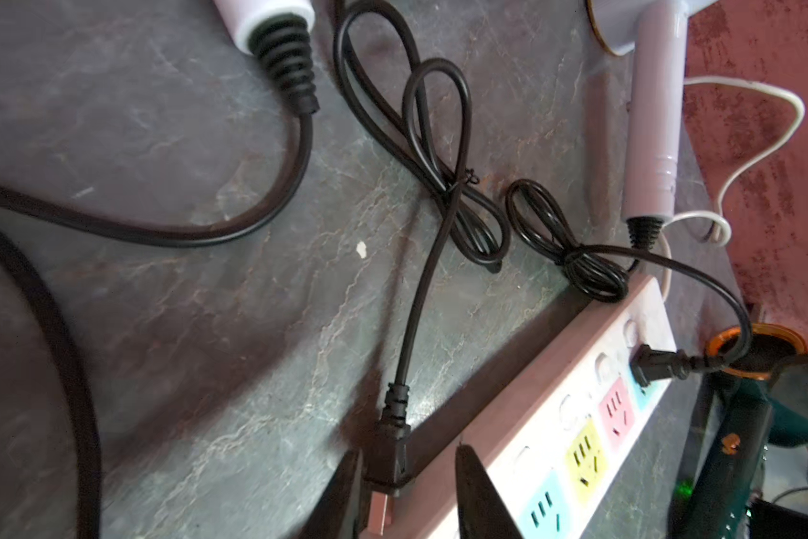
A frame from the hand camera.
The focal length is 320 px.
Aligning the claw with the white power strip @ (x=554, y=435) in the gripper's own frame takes 77 mm to the right and 58 mm down.
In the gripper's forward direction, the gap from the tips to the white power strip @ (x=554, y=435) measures 56 mm.
